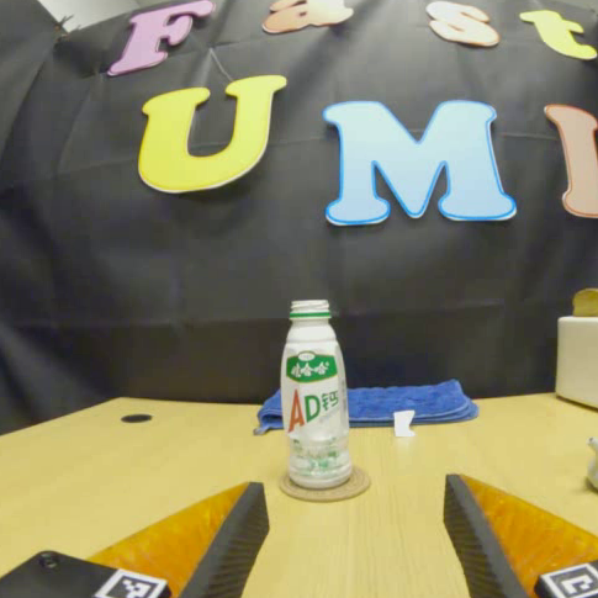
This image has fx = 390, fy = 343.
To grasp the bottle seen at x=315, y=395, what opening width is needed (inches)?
The real-world width of the bottle seen at x=315, y=395 is close to 2.4 inches.
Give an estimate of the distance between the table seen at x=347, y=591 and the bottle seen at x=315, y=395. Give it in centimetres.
Taking depth into account, the table seen at x=347, y=591 and the bottle seen at x=315, y=395 are 19.7 centimetres apart.
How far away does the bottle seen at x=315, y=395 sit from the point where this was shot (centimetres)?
From the lens, the bottle seen at x=315, y=395 is about 35.1 centimetres away.
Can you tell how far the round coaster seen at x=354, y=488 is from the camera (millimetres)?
The round coaster seen at x=354, y=488 has a depth from the camera of 362 millimetres.
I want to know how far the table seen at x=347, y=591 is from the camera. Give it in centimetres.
The z-distance from the camera to the table seen at x=347, y=591 is 20.0 centimetres.
